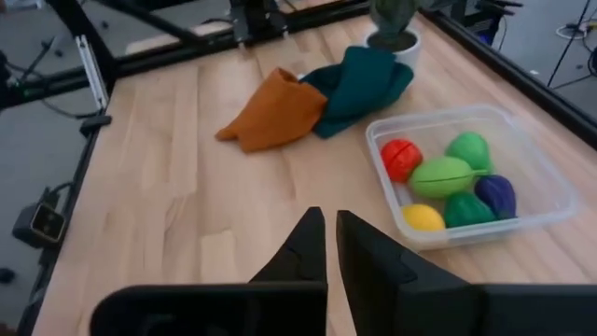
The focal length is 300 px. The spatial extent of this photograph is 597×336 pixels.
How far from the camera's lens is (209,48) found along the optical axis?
2.385 feet

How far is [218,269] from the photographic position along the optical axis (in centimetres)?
36.5

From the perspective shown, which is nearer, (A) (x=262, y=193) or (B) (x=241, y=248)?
(B) (x=241, y=248)

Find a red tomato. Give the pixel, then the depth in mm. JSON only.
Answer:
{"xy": [401, 159], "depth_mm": 367}

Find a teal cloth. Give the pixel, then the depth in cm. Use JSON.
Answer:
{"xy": [359, 85], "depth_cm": 45.7}

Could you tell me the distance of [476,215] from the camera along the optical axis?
314mm

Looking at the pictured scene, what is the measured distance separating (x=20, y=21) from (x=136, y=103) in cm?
392.7

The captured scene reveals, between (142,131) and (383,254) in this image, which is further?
(142,131)

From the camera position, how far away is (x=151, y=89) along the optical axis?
66.6cm

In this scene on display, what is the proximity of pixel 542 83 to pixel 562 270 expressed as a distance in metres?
0.30

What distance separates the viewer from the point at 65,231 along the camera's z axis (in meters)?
0.43

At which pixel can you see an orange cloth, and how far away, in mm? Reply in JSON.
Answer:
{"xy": [275, 116], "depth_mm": 454}

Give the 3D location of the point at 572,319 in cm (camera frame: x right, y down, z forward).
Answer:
(3.5, 1.9, 3.9)

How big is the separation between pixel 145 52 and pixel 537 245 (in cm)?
86.4

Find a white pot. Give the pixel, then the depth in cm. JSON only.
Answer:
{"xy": [396, 42], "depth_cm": 50.0}

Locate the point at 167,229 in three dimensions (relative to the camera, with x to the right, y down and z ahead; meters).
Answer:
(-0.178, 0.078, 0.414)

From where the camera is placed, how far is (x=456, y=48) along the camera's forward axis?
0.59 metres

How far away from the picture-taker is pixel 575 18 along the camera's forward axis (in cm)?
199.4

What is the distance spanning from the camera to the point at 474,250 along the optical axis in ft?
1.09

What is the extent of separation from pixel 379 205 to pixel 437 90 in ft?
0.87

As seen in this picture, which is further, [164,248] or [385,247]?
[164,248]

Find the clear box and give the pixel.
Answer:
[522,224]
